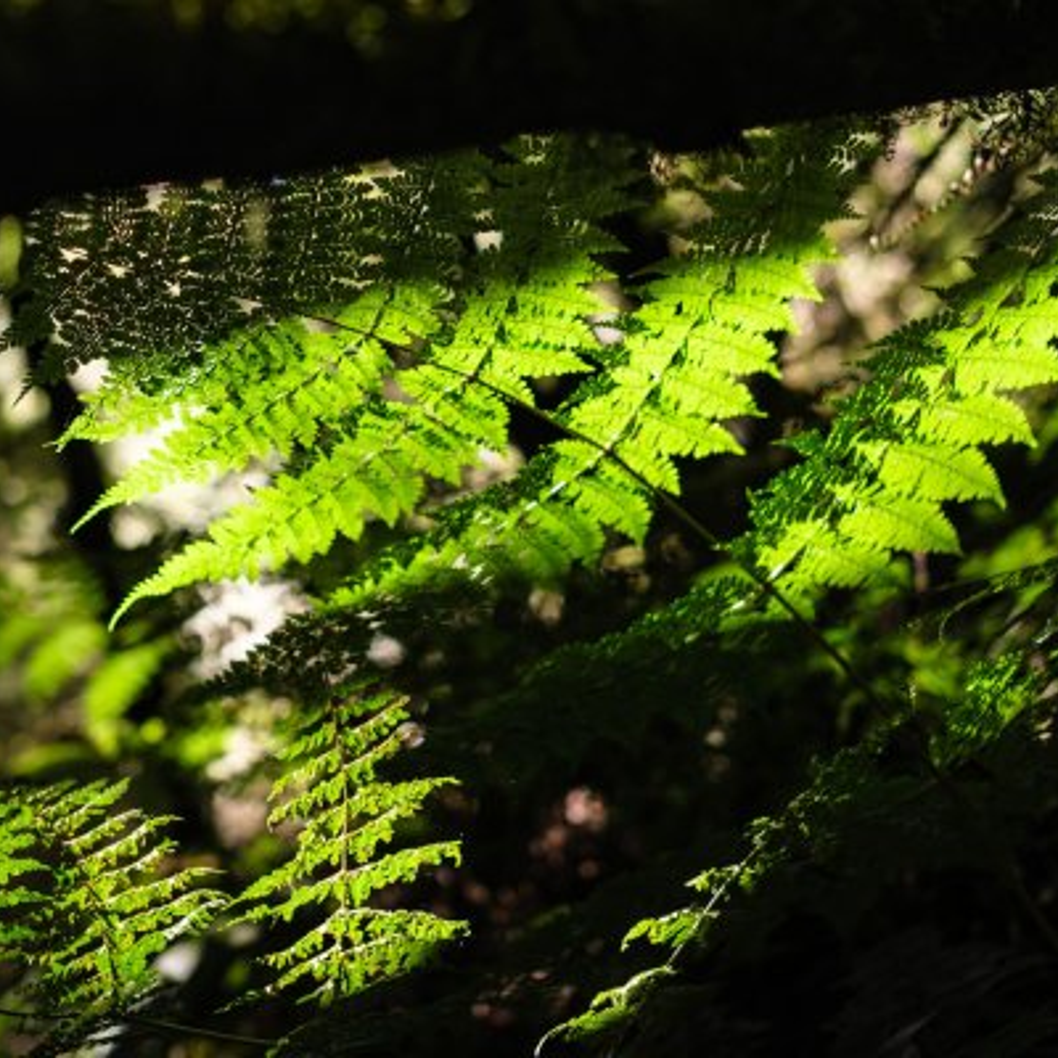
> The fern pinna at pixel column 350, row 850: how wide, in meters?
~0.093 meters
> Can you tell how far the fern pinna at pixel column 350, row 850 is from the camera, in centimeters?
~62.8 centimeters
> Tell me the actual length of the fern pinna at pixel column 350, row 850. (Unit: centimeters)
~14.0 centimeters
